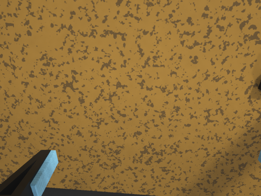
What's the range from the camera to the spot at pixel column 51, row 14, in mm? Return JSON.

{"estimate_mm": 214}

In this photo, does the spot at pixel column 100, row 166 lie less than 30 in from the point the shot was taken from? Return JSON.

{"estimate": true}

